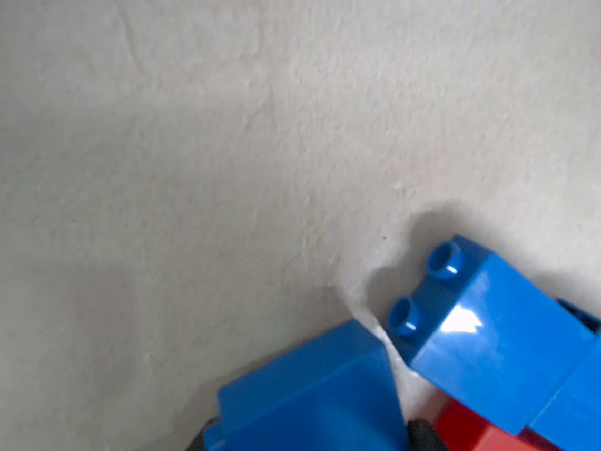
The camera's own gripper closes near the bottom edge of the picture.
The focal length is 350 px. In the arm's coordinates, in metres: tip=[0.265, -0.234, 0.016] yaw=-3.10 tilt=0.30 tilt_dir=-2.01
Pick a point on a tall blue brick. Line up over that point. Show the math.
Tall blue brick: at (310, 429)
Spot straight below the gripper: (317, 444)
Offset right in the image ~ -0.003 m
Offset up in the image ~ 0.013 m
Image right, in the arm's axes = (cos(yaw), sin(yaw)) = (cos(-3.10), sin(-3.10)) = (-0.999, -0.042)
Image up, in the arm's axes = (-sin(yaw), cos(yaw)) = (0.042, -0.999)
Move = offset right * image right + offset up * image up = -0.003 * (-0.999, -0.042) + 0.013 * (0.042, -0.999) = (0.004, -0.013) m
Target = tip + move = (0.265, -0.234) + (0.004, -0.013) = (0.269, -0.247) m
Length of the move = sqrt(0.004**2 + (-0.013)**2) = 0.014 m
Already lined up (within 0.02 m)? 0.014 < 0.02, so yes
